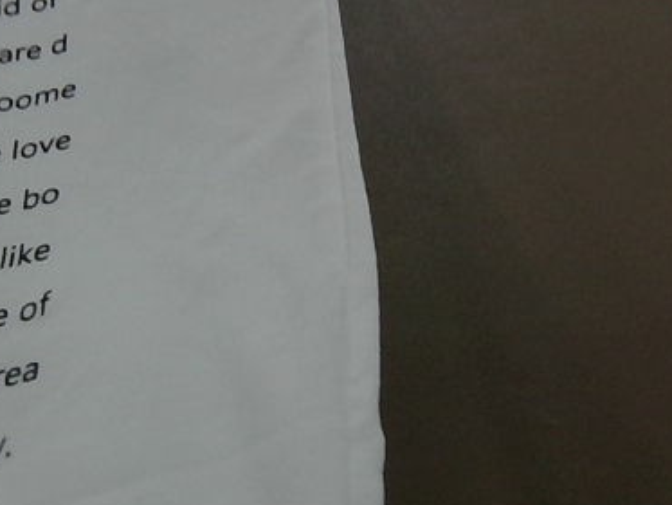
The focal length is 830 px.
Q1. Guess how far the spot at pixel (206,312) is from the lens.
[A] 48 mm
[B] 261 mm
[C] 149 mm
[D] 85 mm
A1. B

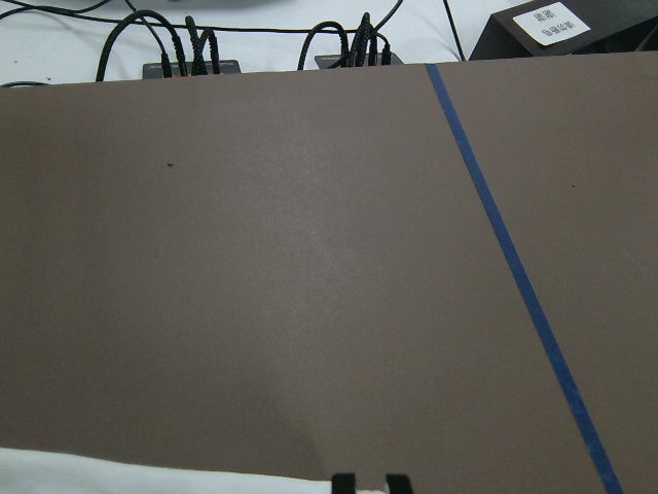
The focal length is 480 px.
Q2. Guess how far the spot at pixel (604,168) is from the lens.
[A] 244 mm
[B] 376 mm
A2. B

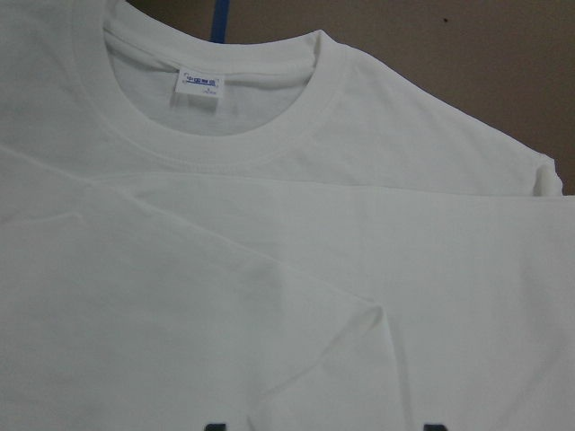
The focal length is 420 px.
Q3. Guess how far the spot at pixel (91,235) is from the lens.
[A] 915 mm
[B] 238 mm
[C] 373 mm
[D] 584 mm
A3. B

